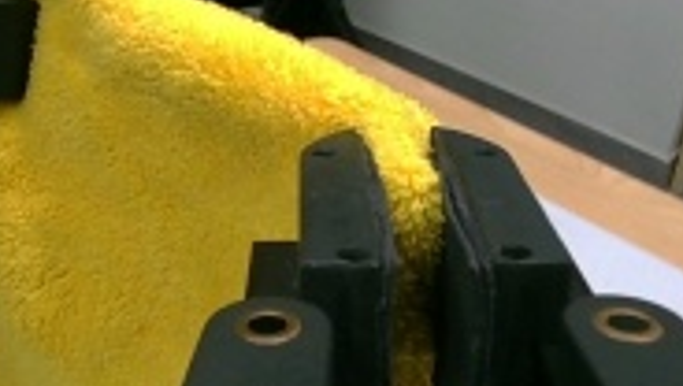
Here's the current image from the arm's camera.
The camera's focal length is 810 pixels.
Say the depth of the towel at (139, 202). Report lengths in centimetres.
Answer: 15.8 centimetres
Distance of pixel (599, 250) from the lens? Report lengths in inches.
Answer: 18.4 inches
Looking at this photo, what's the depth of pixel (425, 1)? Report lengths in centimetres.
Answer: 182.6 centimetres
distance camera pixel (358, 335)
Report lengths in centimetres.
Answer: 7.7 centimetres
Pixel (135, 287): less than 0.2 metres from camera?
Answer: Yes
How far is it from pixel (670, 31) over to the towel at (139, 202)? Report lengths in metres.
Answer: 1.472 metres
